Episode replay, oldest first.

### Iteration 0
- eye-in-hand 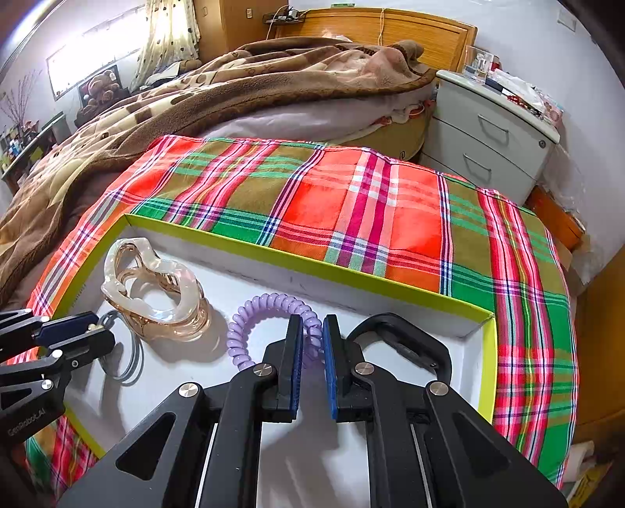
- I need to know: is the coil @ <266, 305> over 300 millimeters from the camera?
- No.
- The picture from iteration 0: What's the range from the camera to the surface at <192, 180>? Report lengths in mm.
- 224 millimeters.

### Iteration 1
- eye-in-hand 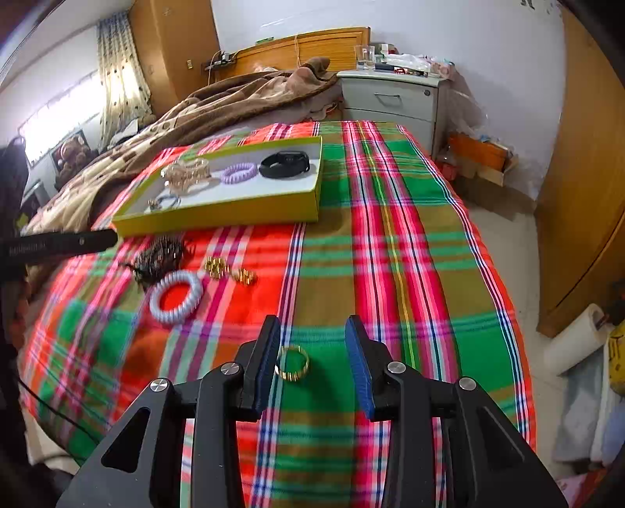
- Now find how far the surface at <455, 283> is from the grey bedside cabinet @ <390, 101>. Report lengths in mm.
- 846 millimeters.
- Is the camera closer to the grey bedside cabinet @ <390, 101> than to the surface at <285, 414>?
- No.
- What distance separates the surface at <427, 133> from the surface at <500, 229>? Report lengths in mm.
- 567 millimeters.

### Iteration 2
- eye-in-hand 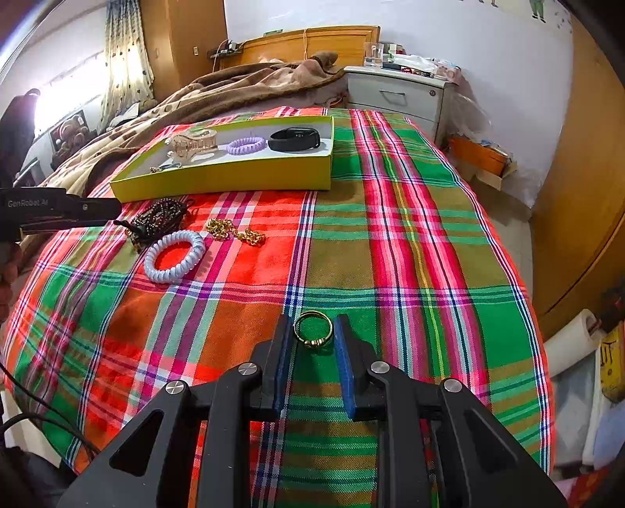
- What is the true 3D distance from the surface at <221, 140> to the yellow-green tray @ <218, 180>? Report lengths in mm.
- 157 millimeters.
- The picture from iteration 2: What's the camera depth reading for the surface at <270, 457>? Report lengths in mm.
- 81 millimeters.
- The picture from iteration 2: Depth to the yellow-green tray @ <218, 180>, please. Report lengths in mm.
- 208 millimeters.

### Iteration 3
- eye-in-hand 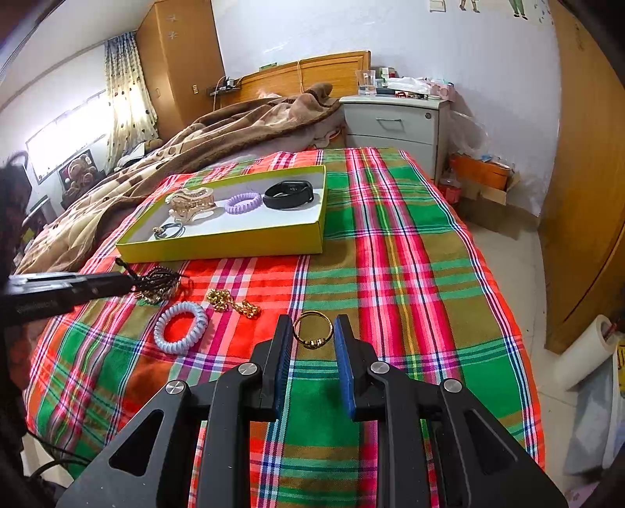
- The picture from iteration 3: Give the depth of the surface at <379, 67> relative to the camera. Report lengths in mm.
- 976 millimeters.
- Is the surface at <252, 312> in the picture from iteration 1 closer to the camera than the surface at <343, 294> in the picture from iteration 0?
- No.
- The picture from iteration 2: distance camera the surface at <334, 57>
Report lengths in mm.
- 840 millimeters.
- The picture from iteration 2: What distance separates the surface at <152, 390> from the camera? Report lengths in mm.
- 98 millimeters.
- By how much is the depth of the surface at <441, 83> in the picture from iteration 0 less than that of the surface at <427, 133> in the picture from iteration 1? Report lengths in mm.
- 244 millimeters.
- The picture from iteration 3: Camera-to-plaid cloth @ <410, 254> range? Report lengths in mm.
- 206 millimeters.
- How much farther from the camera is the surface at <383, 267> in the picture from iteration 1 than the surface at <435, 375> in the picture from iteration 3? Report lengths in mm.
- 56 millimeters.
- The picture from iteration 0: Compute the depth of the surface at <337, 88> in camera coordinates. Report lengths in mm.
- 416 millimeters.
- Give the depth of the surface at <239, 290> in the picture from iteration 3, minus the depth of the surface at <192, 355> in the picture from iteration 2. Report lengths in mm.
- 89 millimeters.
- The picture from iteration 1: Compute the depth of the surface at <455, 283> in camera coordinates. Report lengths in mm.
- 160 millimeters.
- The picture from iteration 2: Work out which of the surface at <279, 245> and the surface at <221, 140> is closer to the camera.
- The surface at <279, 245>.
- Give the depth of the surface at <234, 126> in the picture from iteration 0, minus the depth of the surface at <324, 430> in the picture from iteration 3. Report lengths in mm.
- 264 millimeters.
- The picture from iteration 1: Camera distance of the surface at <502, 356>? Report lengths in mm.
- 114 millimeters.
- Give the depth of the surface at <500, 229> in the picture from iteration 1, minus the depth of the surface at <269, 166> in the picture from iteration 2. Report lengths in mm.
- 655 millimeters.
